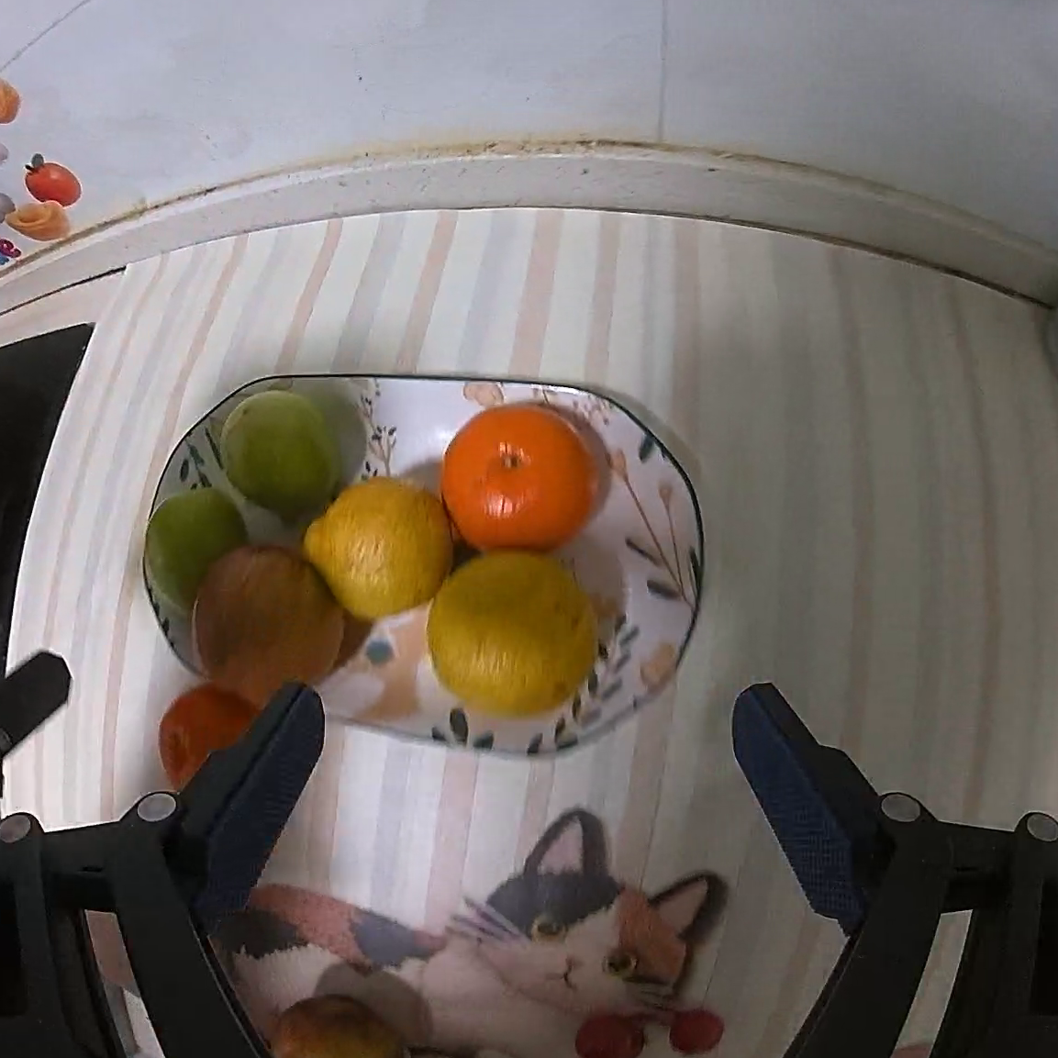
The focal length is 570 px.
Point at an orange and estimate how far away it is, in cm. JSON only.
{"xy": [517, 478], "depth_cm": 20.9}
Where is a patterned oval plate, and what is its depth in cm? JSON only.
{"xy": [668, 499], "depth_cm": 23.1}
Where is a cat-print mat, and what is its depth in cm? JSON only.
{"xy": [530, 940], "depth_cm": 21.5}
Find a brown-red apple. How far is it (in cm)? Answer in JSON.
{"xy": [266, 614], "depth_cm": 19.8}
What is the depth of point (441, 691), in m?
0.236
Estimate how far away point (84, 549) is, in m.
0.297
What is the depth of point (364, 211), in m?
0.319
